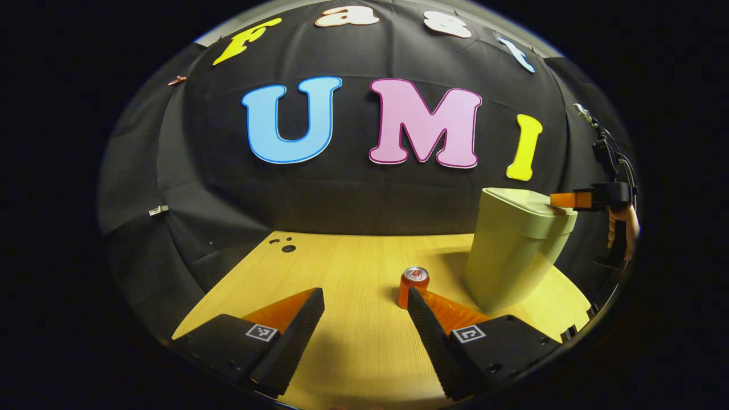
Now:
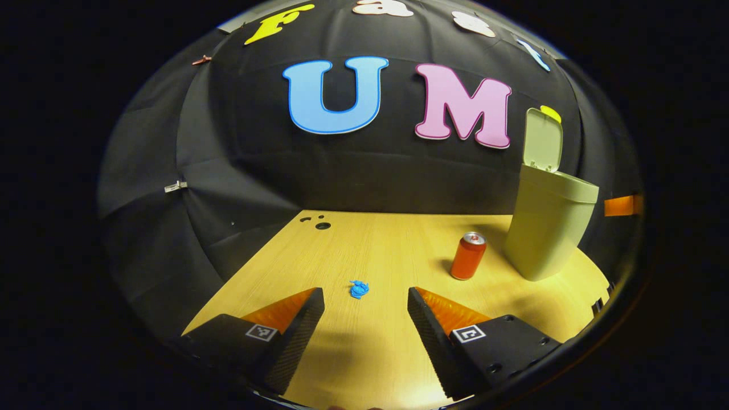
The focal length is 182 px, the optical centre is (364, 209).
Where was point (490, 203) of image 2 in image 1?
[459, 223]
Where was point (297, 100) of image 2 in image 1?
[254, 129]
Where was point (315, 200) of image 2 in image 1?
[283, 222]
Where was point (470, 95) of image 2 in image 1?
[431, 111]
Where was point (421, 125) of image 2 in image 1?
[375, 150]
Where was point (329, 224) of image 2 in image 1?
[294, 247]
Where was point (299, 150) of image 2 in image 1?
[262, 178]
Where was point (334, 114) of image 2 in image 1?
[289, 143]
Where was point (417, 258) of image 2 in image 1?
[371, 284]
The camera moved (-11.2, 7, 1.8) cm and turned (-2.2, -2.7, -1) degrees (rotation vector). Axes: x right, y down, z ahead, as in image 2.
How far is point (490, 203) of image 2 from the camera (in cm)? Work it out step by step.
In image 1: (459, 223)
Lens distortion: too large to triangulate
Depth ~ 59.2 cm
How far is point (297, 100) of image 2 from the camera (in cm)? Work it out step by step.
In image 1: (254, 129)
Lens distortion: too large to triangulate
Depth ~ 44.7 cm
